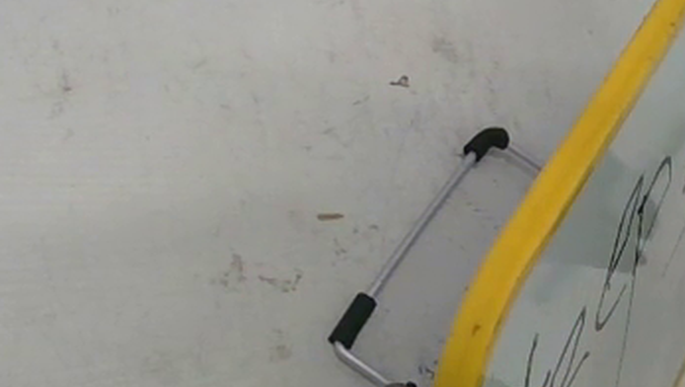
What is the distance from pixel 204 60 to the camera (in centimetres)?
42.9

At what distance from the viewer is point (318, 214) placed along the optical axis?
0.410 m

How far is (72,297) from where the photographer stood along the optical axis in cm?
35.9

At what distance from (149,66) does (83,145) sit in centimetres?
5.1

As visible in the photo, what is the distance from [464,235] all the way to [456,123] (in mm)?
66

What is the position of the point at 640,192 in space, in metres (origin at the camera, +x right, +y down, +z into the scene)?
(0.063, -0.001, 0.175)

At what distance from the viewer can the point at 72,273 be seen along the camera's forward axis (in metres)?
0.364

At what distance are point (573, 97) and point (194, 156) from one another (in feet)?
0.734

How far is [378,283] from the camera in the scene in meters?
0.402

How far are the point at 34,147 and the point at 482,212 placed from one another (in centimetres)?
20.7

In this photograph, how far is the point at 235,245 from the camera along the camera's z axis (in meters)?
0.390

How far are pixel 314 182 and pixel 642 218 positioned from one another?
24.3 cm

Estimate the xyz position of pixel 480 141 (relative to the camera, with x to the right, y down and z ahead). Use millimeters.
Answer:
(74, -28, 456)

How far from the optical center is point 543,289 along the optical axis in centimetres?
13.6

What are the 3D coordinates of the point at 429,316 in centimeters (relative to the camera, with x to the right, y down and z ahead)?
(4.2, 5.8, 40.3)

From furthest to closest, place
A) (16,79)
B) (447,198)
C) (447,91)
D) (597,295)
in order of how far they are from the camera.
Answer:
(447,91)
(447,198)
(16,79)
(597,295)

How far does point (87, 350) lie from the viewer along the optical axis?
13.83 inches

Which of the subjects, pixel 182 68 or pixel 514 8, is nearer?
pixel 182 68

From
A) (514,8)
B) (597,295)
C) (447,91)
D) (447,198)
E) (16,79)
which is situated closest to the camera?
(597,295)

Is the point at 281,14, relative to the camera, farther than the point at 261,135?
Yes

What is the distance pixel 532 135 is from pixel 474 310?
1.197 feet

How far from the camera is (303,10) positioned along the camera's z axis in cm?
46.0

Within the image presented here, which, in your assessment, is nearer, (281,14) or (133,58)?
(133,58)
